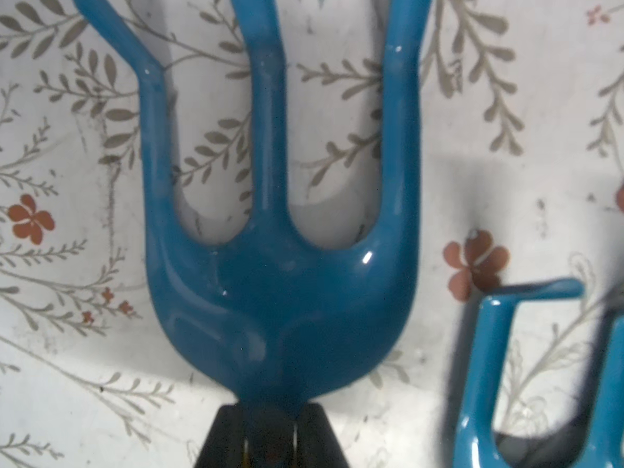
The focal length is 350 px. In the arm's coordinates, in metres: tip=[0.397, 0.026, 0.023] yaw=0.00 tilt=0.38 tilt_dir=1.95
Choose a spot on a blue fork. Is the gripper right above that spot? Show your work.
Blue fork: at (275, 299)
Spot straight below the gripper: (265, 421)
Error right in the picture ≈ 0.002 m
Error up in the picture ≈ 0.030 m
Picture right, in the arm's axes = (cos(yaw), sin(yaw)) = (cos(0.00), sin(0.00)) = (1.000, 0.000)
Picture up, in the arm's axes = (-sin(yaw), cos(yaw)) = (0.000, 1.000)
Move = error right * picture right + error up * picture up = 0.002 * (1.000, 0.000) + 0.030 * (0.000, 1.000) = (0.002, 0.030) m
New position = tip + move = (0.397, 0.026) + (0.002, 0.030) = (0.399, 0.056) m
Distance to move = sqrt(0.002^2 + 0.030^2) = 0.030 m
Lined up (within 0.02 m)? 0.030 >= 0.02, so no
